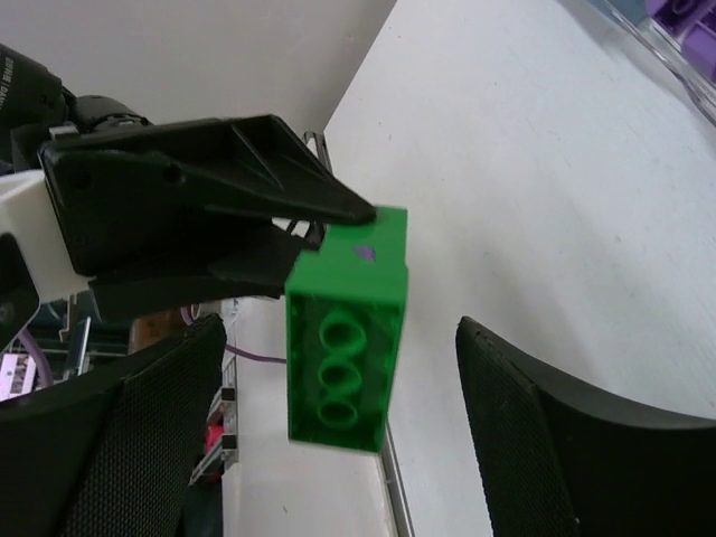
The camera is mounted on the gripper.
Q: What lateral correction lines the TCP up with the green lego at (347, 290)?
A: 0.4 cm to the right
